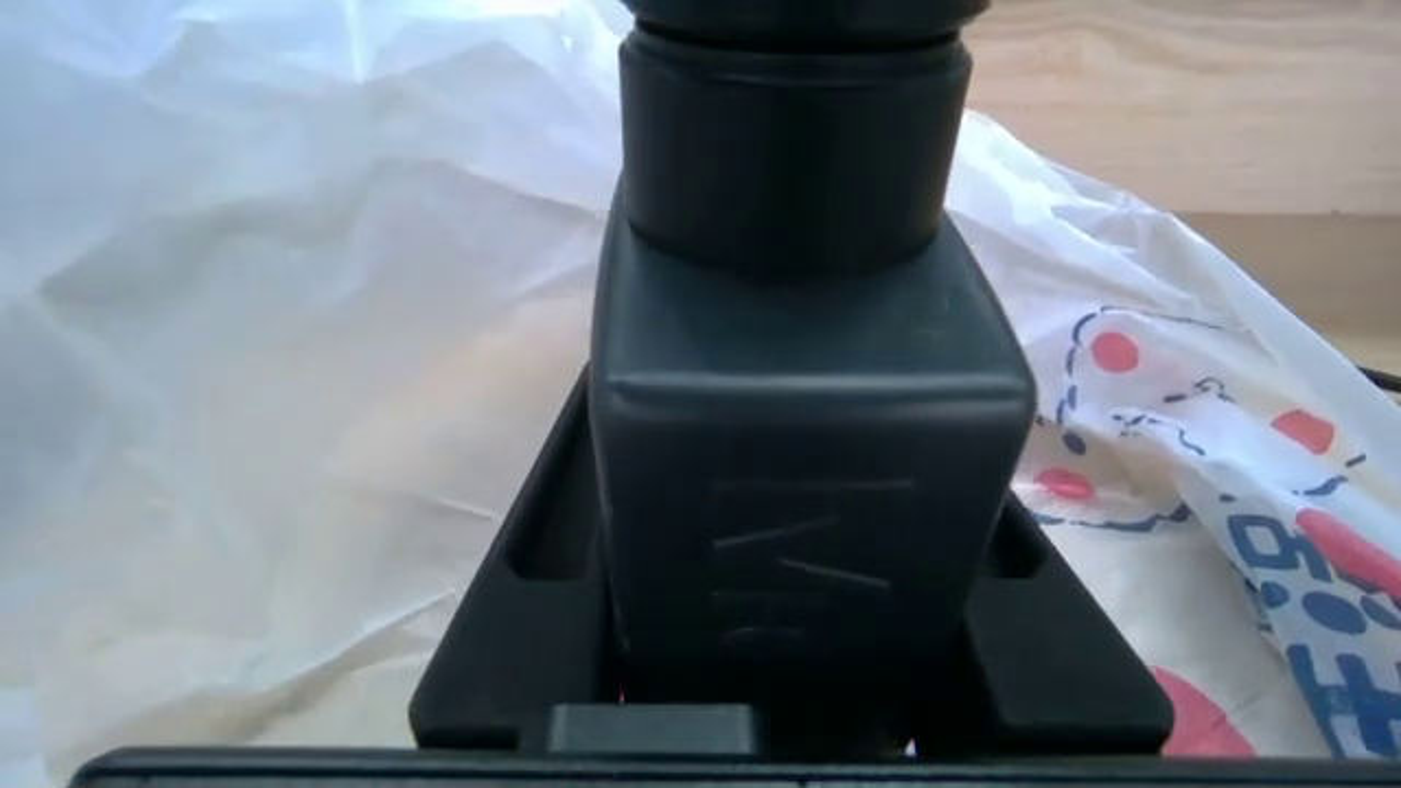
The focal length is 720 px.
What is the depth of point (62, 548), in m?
0.118
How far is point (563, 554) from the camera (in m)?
0.085
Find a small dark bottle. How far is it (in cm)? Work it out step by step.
Location: (815, 390)
Endpoints: (594, 350), (1021, 350)
Size in the image = 1021 − 594 = 427 px
Real size ≈ 3.5 cm
Depth = focal length × real size / size in the image = 720 × 3.5 / 427 = 5.9 cm
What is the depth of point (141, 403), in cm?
13.0
